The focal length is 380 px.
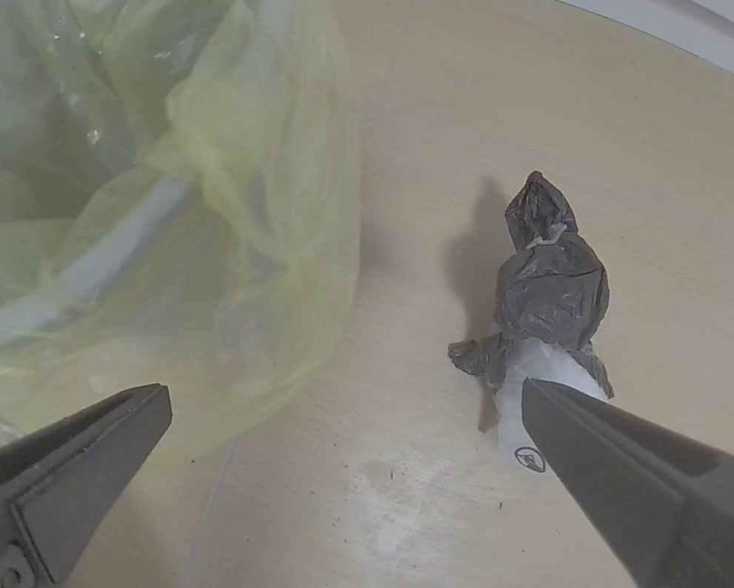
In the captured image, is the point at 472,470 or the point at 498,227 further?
the point at 498,227

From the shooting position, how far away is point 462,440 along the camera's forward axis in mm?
302

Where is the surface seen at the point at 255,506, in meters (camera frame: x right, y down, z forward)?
(-0.084, 0.171, 0.289)

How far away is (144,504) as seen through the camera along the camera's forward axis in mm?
285

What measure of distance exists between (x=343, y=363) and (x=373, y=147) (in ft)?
0.648

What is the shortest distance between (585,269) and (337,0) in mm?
423

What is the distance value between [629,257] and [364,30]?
0.373 metres

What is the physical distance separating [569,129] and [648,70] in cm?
18.1

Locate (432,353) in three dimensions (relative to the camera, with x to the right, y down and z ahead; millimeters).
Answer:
(53, 48, 314)

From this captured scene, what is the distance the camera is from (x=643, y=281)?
324 mm

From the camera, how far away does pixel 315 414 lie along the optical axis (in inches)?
11.98

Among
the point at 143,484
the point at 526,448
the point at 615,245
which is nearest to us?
the point at 526,448

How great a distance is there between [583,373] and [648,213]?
0.694 ft

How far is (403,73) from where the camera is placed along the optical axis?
363 millimetres

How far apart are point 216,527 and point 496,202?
364 millimetres

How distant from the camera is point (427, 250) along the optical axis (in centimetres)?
32.9

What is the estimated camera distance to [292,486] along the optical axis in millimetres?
293

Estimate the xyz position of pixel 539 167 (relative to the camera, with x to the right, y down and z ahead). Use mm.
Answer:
(171, -116, 344)

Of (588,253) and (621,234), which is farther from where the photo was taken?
(621,234)

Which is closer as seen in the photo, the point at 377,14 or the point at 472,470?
the point at 472,470

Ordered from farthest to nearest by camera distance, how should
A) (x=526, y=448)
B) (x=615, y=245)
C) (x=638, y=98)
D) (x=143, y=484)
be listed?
1. (x=638, y=98)
2. (x=615, y=245)
3. (x=143, y=484)
4. (x=526, y=448)

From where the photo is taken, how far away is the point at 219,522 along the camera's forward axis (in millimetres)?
285

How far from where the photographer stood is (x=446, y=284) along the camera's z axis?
1.062 feet
